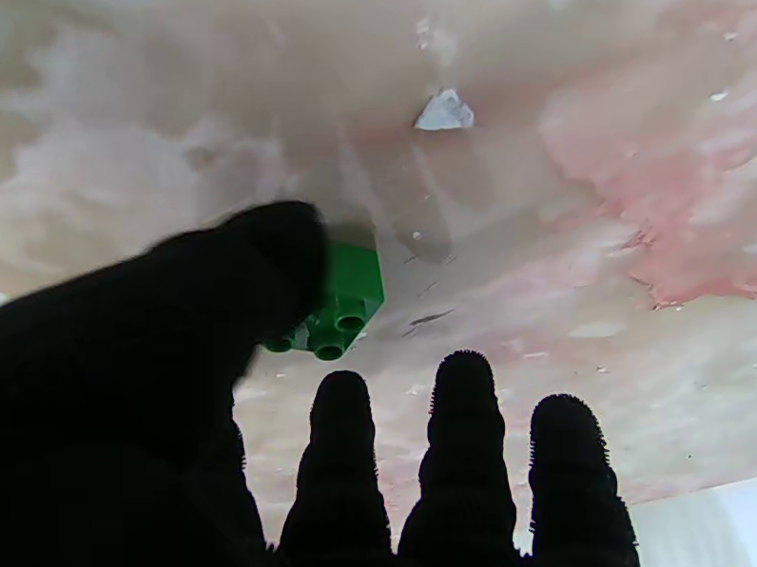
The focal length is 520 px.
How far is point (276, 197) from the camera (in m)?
0.14
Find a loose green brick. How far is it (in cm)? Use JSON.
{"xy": [337, 303], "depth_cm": 15.0}
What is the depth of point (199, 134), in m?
0.13
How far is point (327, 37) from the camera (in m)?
0.11
